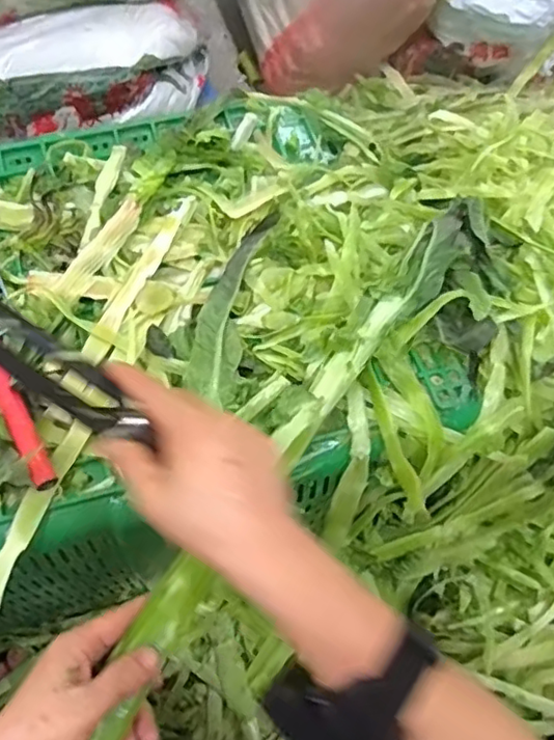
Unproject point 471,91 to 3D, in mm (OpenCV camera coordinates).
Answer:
(330, -478, 1086)

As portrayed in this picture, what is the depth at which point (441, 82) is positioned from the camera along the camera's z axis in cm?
110.4

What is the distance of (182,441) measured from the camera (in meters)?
0.337

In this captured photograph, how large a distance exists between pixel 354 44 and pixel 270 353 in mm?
776

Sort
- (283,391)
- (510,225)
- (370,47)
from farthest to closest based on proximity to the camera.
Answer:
(370,47) → (510,225) → (283,391)

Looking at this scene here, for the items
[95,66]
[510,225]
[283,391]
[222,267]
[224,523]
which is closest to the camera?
[224,523]

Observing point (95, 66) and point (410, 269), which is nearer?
point (410, 269)

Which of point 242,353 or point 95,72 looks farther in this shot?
point 95,72

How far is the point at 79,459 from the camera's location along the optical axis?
0.452 metres

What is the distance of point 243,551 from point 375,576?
1.176 ft

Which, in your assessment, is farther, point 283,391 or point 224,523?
point 283,391

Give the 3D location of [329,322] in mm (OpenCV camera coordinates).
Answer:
(42, -40, 518)

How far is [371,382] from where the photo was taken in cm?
49.4

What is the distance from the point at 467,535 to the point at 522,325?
9.02 inches

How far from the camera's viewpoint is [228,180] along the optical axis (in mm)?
574

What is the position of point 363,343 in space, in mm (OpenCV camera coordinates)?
(66, -21, 486)

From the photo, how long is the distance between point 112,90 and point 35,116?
0.104m

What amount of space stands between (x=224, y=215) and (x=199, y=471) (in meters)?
0.300

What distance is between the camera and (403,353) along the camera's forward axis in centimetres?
51.0

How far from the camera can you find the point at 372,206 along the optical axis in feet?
1.873

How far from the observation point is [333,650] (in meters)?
0.315

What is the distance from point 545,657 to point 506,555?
0.099m

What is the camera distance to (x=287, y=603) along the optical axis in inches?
12.72
